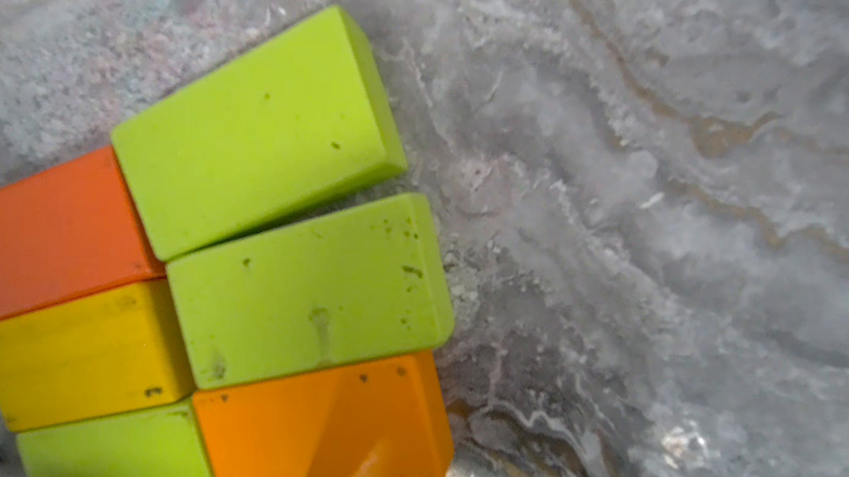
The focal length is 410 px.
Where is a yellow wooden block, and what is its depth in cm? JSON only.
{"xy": [85, 359], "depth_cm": 9.9}
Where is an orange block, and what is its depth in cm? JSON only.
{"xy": [44, 242], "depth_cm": 9.5}
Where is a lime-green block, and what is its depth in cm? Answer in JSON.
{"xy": [328, 291], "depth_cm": 8.5}
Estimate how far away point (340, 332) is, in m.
0.085
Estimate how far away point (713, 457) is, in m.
0.090
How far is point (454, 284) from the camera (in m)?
0.095
